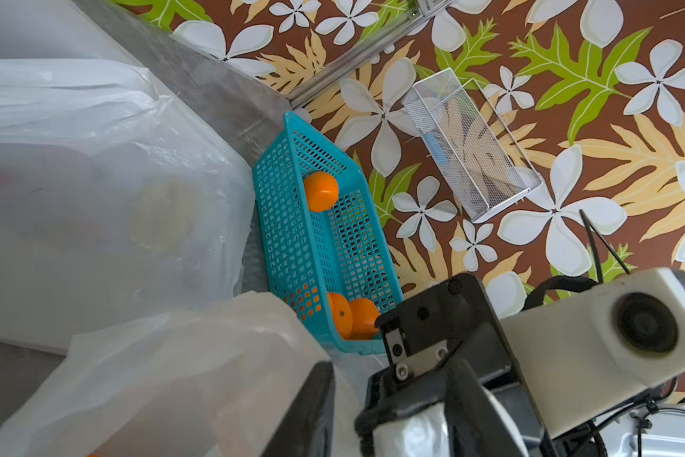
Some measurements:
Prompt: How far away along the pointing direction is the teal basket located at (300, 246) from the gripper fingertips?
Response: about 31.9 centimeters

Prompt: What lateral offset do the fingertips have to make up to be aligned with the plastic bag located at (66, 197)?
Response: 28.2 centimeters to the left

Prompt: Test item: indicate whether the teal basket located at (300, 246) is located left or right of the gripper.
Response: left

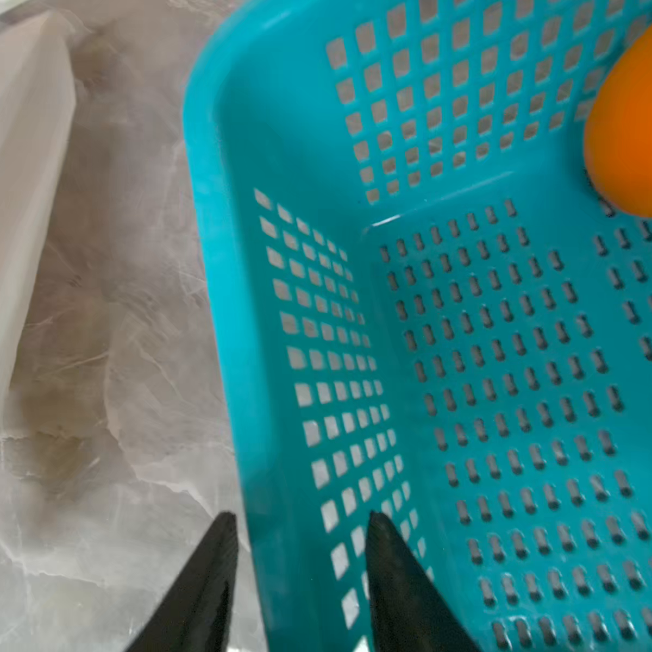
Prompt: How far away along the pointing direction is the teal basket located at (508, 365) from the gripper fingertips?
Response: about 8.0 centimeters

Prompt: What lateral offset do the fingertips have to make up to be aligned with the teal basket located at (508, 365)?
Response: 9.5 centimeters to the right

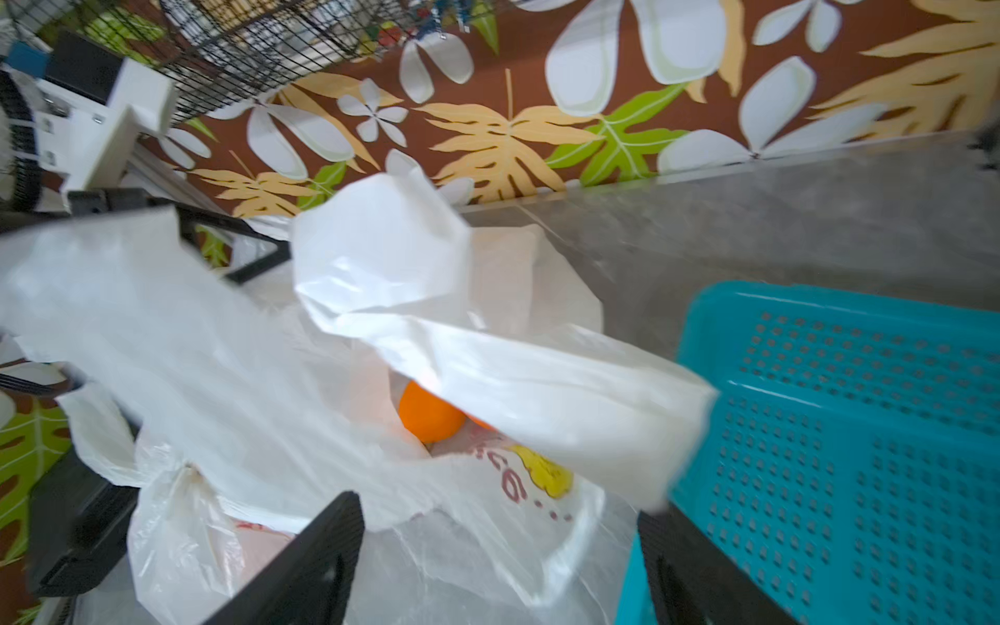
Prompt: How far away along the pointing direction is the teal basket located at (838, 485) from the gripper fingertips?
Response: about 12.8 centimeters

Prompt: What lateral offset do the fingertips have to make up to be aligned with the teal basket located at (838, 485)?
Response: 26.5 centimeters to the right

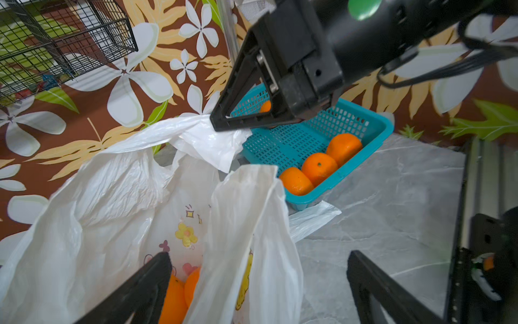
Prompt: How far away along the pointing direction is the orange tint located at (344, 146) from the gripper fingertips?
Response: about 28.6 centimeters

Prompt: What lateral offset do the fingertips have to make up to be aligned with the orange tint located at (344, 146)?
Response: 18.0 centimeters to the right

